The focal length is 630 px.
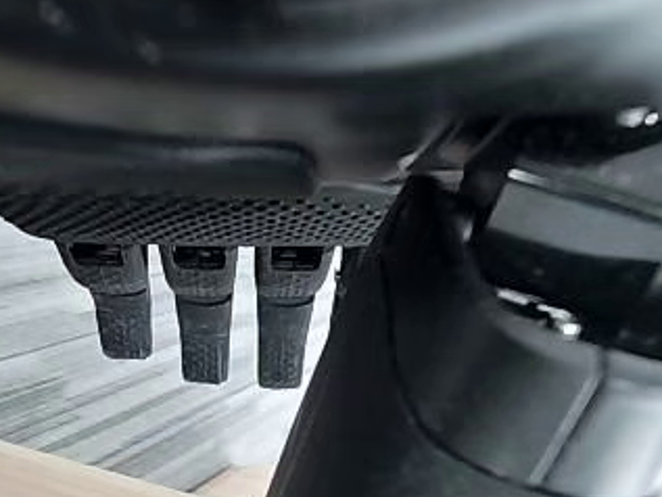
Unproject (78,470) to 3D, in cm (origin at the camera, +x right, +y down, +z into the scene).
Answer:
(-12.5, 10.9, 28.8)

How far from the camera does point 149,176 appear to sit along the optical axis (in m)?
0.06

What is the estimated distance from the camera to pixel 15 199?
87 millimetres

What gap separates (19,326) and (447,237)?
0.82 metres

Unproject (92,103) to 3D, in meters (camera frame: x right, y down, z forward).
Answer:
(-0.020, -0.012, 0.053)

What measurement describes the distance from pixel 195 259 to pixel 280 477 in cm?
7.6

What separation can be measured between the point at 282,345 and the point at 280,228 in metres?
0.08

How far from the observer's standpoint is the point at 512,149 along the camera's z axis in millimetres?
59

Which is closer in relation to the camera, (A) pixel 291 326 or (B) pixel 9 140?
(B) pixel 9 140

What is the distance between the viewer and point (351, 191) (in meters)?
0.09

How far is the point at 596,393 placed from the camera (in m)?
0.05

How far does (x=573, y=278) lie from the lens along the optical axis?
2.46 inches

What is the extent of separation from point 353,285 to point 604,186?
23mm

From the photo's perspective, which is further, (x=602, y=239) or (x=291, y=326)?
(x=291, y=326)

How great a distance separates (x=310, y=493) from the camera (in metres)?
0.06

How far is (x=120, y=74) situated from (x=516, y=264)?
0.126 feet

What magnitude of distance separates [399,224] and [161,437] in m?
1.05

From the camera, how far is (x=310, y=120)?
5.5 centimetres

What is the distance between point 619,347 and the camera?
6.3cm

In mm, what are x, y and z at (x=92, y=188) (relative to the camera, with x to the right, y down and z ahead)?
(-24, -6, 63)
